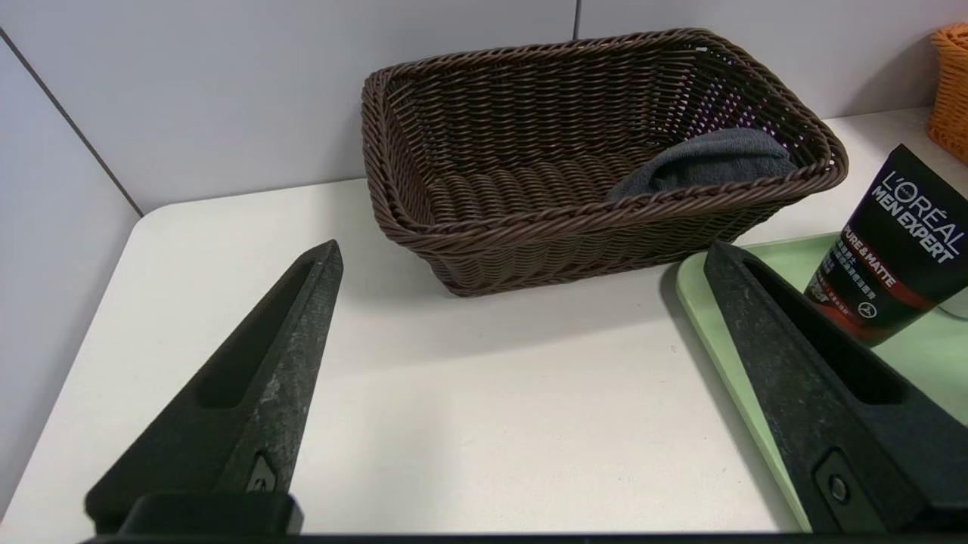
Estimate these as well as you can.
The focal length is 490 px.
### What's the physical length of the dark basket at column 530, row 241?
0.298 m

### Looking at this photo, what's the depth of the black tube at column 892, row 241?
0.253 m

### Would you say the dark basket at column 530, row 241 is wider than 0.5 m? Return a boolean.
false

